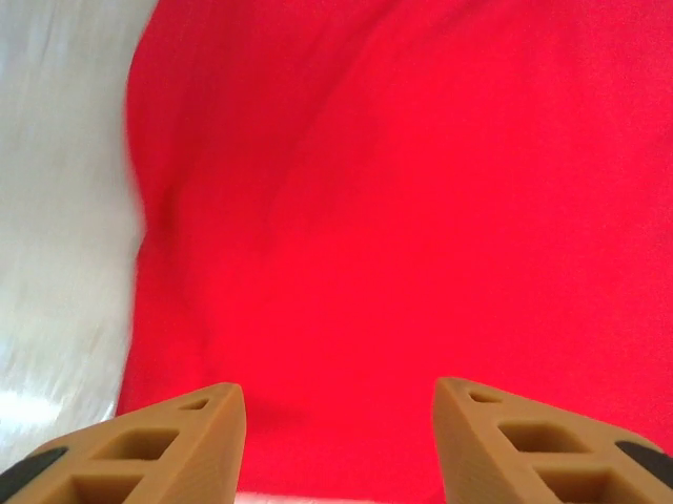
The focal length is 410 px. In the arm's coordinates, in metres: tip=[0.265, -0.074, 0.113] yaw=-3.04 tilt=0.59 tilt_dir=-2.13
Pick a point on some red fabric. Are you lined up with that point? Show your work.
Red fabric: at (401, 193)
Spot straight below the gripper: (253, 326)
Offset right in the picture: about 0.071 m
Offset up in the picture: about 0.062 m
Picture right, in the arm's axes = (cos(yaw), sin(yaw)) = (cos(-3.04), sin(-3.04)) = (-0.995, -0.101)
Picture up, in the arm's axes = (-sin(yaw), cos(yaw)) = (0.101, -0.995)
Move = offset right * picture right + offset up * picture up = 0.071 * (-0.995, -0.101) + 0.062 * (0.101, -0.995) = (-0.064, -0.069) m
New position = tip + move = (0.265, -0.074) + (-0.064, -0.069) = (0.201, -0.143) m
Length of the move = sqrt((-0.064)^2 + (-0.069)^2) = 0.094 m
Lined up (within 0.02 m)? 0.094 >= 0.02, so no
